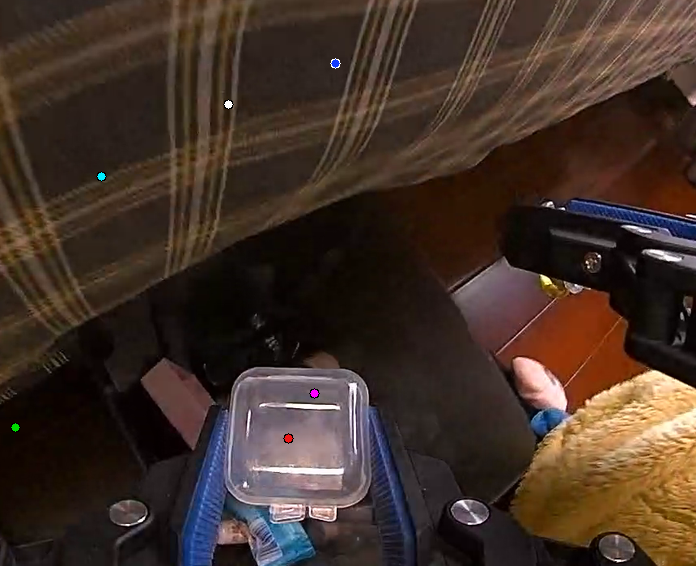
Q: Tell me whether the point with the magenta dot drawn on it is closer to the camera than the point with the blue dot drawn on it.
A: no
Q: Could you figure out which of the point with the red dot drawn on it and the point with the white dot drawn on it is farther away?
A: the point with the red dot drawn on it
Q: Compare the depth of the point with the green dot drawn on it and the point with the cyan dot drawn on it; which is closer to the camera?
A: the point with the cyan dot drawn on it
